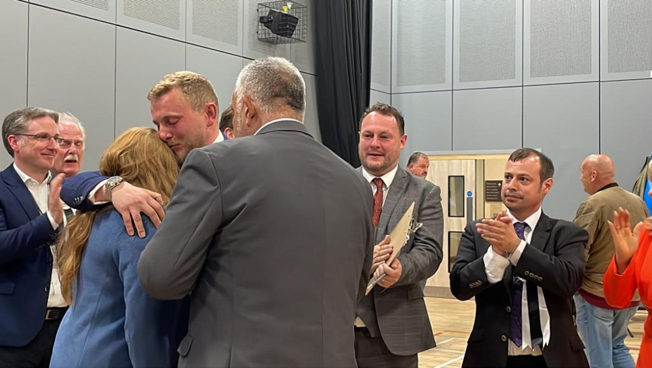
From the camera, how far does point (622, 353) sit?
201 inches

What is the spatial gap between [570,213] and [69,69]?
7.11 m

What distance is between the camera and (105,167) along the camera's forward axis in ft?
6.58

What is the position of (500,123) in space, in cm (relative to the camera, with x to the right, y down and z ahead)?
(268, -93, 1052)

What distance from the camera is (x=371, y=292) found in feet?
9.23

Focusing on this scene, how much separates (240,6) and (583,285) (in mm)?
5063

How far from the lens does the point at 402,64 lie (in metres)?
11.3

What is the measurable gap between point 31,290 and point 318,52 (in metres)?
7.08

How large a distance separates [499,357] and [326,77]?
7.08 meters

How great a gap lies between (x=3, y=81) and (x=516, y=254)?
439 centimetres

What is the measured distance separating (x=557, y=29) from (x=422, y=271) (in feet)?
27.6

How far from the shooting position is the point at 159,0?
6977mm

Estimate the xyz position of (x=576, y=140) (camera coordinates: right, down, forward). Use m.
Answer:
(3.64, -0.63, 9.96)

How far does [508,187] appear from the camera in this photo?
9.79 feet

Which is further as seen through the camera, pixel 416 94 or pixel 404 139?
pixel 416 94

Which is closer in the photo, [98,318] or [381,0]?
[98,318]

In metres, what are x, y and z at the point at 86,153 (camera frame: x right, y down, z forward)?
(-2.16, -0.27, 6.18)

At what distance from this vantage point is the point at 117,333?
1.89 m

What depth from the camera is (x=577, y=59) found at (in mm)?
10016

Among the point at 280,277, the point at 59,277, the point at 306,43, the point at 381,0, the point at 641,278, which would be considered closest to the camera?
the point at 280,277

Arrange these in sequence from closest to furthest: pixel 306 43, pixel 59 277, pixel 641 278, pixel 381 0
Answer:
pixel 59 277, pixel 641 278, pixel 306 43, pixel 381 0

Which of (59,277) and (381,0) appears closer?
(59,277)

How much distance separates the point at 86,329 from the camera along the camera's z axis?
1.91 m
